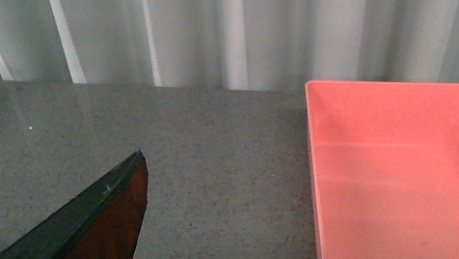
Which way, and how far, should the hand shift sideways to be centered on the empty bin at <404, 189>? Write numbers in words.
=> Sixteen centimetres to the right
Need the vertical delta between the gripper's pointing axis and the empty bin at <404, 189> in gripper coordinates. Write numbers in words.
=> Twenty-nine centimetres down
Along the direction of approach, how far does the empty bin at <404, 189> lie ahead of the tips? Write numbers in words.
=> Twenty-seven centimetres
